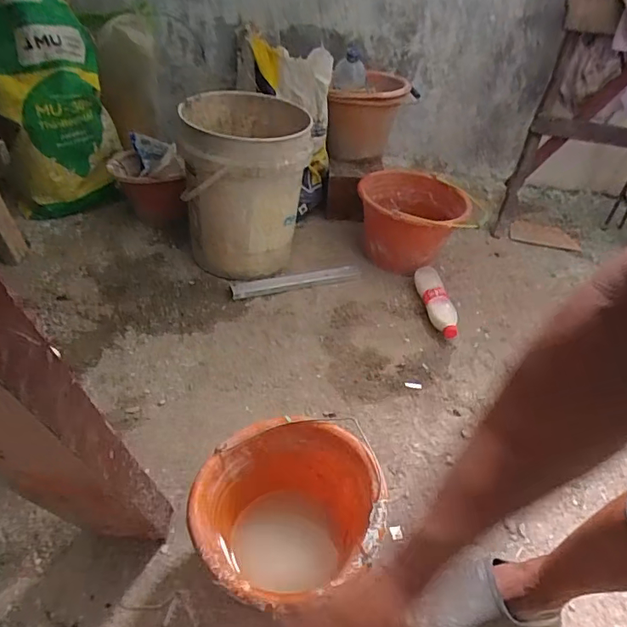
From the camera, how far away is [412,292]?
1.322 meters

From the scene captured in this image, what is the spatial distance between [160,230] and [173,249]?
0.112 m

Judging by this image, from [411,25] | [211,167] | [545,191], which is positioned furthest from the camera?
[545,191]

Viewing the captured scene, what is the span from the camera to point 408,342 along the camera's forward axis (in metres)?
1.159

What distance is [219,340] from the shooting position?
1110 millimetres

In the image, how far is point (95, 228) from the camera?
141.2cm

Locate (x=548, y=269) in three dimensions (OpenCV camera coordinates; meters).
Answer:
(0.702, -0.131, 1.480)

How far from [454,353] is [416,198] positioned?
0.490 metres

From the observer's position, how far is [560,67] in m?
1.417

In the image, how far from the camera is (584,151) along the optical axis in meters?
1.569

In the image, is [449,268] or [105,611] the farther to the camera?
[449,268]

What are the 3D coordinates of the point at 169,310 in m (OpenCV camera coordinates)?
(-0.339, -0.007, 1.165)

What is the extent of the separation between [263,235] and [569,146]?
1.016 metres

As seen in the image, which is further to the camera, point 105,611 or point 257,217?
point 257,217

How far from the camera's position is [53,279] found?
47.58 inches

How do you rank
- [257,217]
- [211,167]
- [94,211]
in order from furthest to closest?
[94,211] → [257,217] → [211,167]

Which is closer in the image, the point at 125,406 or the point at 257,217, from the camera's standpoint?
the point at 125,406

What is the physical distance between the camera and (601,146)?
1525mm

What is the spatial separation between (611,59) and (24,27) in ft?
5.278

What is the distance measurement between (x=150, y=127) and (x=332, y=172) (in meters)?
0.559

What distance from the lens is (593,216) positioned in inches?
70.94

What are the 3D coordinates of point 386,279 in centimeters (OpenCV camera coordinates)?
(20.2, -9.2, 136.5)

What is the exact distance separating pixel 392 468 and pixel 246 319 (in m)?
0.493
